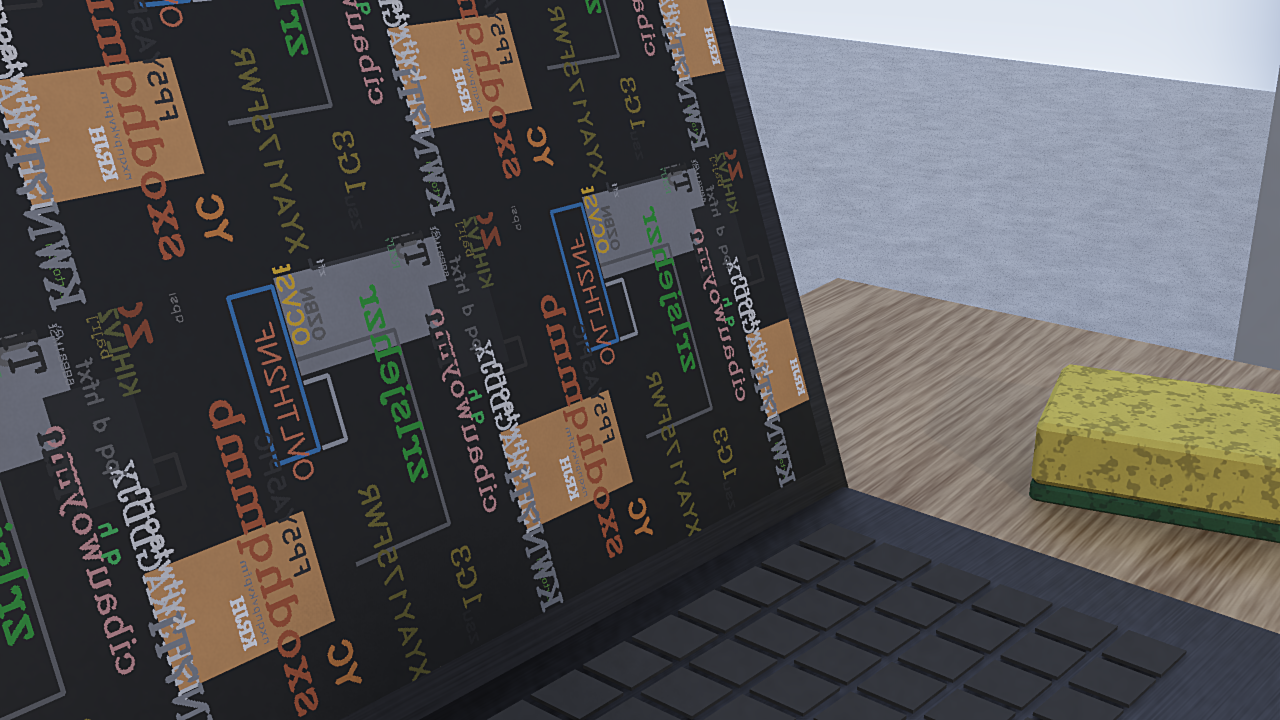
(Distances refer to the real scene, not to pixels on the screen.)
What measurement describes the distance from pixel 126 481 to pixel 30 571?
2.7 cm

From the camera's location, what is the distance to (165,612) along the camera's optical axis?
0.341m

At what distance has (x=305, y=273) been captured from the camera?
0.377 m

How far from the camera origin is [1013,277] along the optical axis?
2943mm

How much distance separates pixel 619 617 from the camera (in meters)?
0.434

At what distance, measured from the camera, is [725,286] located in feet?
1.594

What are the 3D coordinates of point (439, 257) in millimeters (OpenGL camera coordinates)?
(-50, 26, -407)

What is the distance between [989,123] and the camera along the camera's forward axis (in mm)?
4237

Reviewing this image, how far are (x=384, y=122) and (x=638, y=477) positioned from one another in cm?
12.1

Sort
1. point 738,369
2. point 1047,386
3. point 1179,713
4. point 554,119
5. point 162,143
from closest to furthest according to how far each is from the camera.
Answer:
point 162,143 → point 1179,713 → point 554,119 → point 738,369 → point 1047,386

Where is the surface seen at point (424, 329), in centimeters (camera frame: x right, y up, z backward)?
(-5.3, 0.8, -40.1)

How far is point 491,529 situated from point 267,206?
0.098 meters

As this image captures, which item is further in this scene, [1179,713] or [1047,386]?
[1047,386]

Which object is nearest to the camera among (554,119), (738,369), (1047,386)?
(554,119)

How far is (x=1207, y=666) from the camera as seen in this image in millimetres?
417

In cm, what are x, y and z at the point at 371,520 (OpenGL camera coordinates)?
(-6.3, -3.8, -38.2)

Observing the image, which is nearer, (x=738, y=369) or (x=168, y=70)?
(x=168, y=70)

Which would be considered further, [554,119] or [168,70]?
[554,119]

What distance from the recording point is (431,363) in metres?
0.401

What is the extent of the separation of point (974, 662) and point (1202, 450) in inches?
5.65

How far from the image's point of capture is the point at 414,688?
1.265 feet

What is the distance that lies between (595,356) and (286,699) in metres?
0.131

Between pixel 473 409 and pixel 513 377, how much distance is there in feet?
0.054
